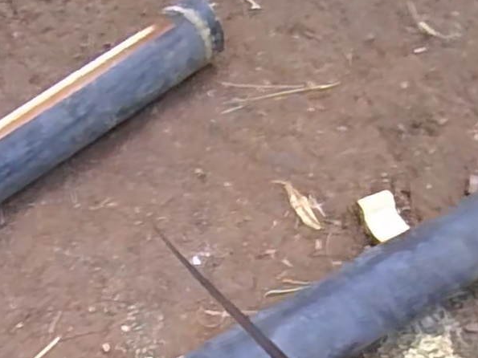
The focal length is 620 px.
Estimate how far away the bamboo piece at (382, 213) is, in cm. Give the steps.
Edge pixels: (370, 194), (392, 238)
True size ≈ 5.5 cm
Apparent size = √((392 − 370)² + (238 − 194)²) = 49 px
Distance from the camera = focal length × true size ÷ apparent size = 620 × 5.5 ÷ 49 = 69.6 cm
